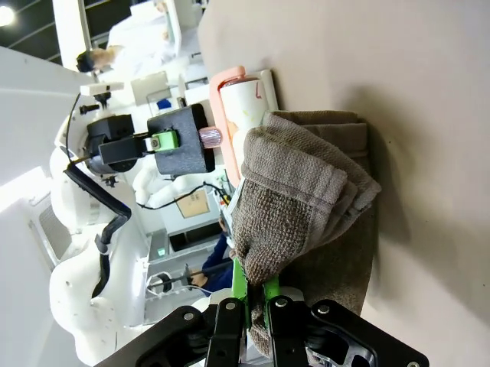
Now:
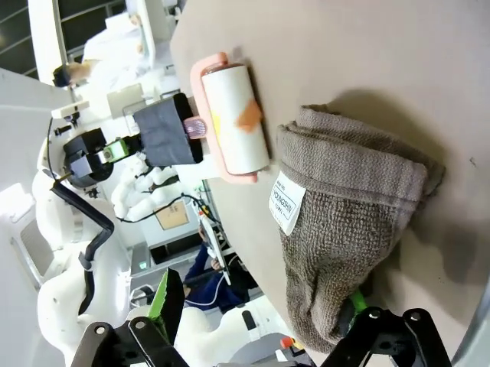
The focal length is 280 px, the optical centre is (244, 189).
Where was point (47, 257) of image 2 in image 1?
[64, 240]
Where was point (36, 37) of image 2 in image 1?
[59, 23]
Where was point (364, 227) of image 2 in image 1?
moved
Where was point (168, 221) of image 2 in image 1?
[189, 209]
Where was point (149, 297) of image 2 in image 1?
[166, 285]
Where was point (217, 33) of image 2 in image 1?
[249, 17]
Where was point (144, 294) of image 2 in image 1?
[161, 281]
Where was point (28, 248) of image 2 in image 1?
[46, 232]
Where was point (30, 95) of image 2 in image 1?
[53, 80]
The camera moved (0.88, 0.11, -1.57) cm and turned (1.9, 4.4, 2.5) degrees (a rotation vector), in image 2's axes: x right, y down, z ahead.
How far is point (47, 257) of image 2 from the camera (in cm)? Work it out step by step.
In image 1: (64, 240)
Lens distortion: too large to triangulate
Depth by eye ~ 242.6 cm
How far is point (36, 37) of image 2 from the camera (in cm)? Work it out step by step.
In image 1: (59, 23)
Lens distortion: too large to triangulate
Depth by eye ~ 359.9 cm
